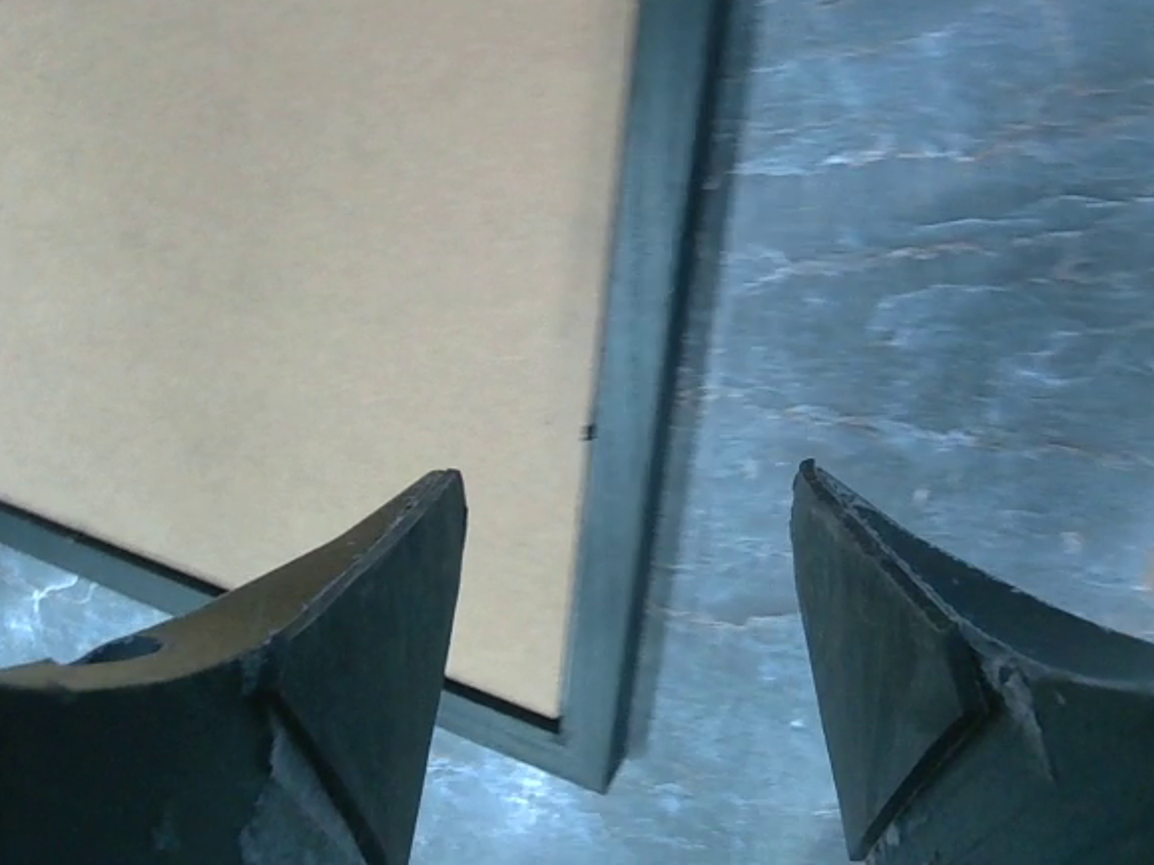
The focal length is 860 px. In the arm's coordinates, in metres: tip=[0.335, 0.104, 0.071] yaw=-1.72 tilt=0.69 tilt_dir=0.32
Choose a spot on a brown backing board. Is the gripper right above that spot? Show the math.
Brown backing board: pixel (208, 146)
Spot straight below the gripper: (722, 391)
Offset right in the picture ≈ -0.140 m
Offset up in the picture ≈ 0.057 m
Picture right, in the arm's axes = (cos(yaw), sin(yaw)) = (cos(-1.72), sin(-1.72)) = (-0.149, -0.989)
Picture up, in the arm's axes = (-sin(yaw), cos(yaw)) = (0.989, -0.149)
Move = offset right × picture right + offset up × picture up = -0.140 × (-0.149, -0.989) + 0.057 × (0.989, -0.149) = (0.077, 0.130) m
Target = tip + move = (0.335, 0.104) + (0.077, 0.130) = (0.412, 0.234) m
Length of the move = √(0.077² + 0.130²) = 0.151 m
Lined up (within 0.02 m)? 0.151 ≥ 0.02, so no
